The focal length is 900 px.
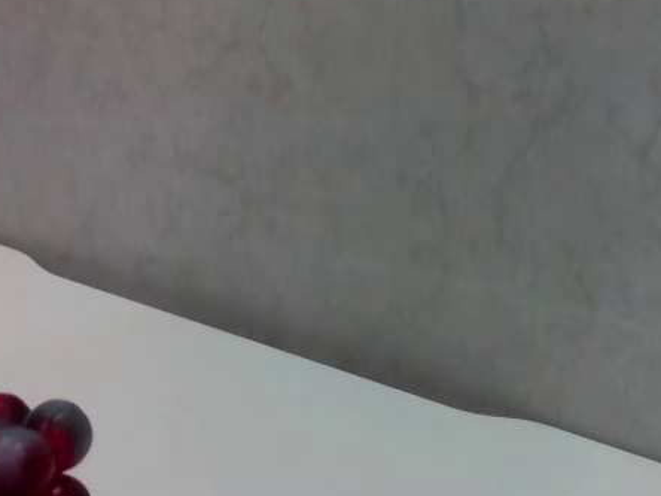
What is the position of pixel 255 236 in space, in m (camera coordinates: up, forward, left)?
(0.008, 0.632, 0.052)

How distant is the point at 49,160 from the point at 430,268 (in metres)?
0.306

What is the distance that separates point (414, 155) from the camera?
0.572 metres

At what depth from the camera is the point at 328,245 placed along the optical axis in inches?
24.00

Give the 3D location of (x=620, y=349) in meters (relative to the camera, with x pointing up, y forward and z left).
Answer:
(-0.062, 0.545, -0.177)

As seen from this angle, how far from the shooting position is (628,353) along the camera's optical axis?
544 millimetres

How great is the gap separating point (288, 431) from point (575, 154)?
0.233 m

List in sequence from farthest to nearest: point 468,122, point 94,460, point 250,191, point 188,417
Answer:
point 250,191
point 468,122
point 188,417
point 94,460

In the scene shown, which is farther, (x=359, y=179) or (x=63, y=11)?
(x=63, y=11)

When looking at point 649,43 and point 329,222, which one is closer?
point 649,43

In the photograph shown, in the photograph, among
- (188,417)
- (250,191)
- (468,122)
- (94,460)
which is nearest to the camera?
(94,460)

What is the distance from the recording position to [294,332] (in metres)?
0.636

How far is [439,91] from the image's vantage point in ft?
1.833

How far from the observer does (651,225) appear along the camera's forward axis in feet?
1.714

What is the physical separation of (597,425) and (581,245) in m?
0.118

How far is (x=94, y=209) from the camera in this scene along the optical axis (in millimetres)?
683

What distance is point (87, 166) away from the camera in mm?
679

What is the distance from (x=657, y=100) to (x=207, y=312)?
0.341m

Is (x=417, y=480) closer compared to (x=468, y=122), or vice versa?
(x=417, y=480)

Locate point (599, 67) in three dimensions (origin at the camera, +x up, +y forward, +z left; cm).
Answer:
(10.4, 51.9, -15.5)

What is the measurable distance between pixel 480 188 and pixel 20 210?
0.366 metres

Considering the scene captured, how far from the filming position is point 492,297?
1.873 feet

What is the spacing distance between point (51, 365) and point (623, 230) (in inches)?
13.42
